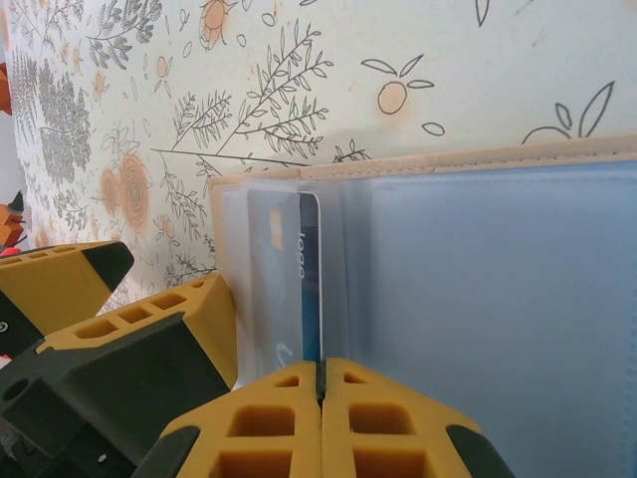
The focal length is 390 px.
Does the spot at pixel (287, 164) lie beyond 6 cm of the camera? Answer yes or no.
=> yes
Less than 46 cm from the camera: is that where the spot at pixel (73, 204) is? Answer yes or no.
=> yes
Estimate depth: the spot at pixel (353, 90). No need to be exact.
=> 11 cm
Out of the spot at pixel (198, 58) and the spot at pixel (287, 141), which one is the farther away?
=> the spot at pixel (198, 58)
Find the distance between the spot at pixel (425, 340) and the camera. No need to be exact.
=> 10 cm
